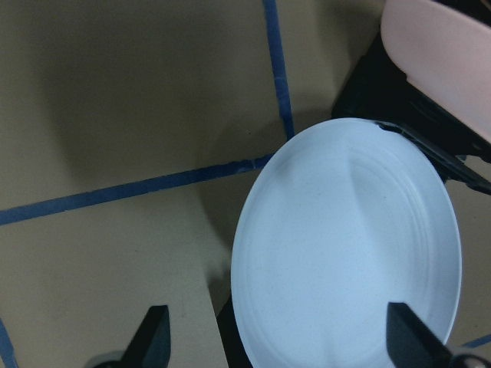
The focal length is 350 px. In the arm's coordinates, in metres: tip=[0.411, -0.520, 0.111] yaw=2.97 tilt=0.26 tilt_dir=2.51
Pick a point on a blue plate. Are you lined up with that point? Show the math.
Blue plate: pixel (345, 254)
Going straight down, the gripper lands at: (229, 229)
Gap right in the picture ≈ 0.087 m
Gap up in the picture ≈ -0.019 m
Picture right, in the arm's axes = (cos(yaw), sin(yaw)) = (cos(2.97), sin(2.97)) = (-0.985, 0.171)
Picture up, in the arm's axes = (-sin(yaw), cos(yaw)) = (-0.171, -0.985)
Move = gap right * picture right + gap up * picture up = 0.087 * (-0.985, 0.171) + (-0.019) * (-0.171, -0.985) = (-0.082, 0.034) m
Goal = tip + move = (0.411, -0.520) + (-0.082, 0.034) = (0.329, -0.486) m
Distance to move = sqrt((-0.082)^2 + 0.034^2) = 0.089 m
Lined up (within 0.02 m)? 0.089 >= 0.02, so no
